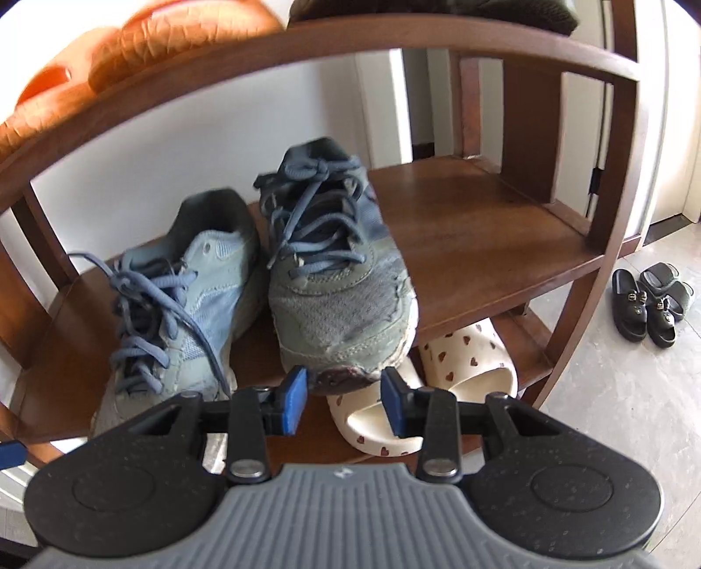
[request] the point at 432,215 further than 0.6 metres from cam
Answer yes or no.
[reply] No
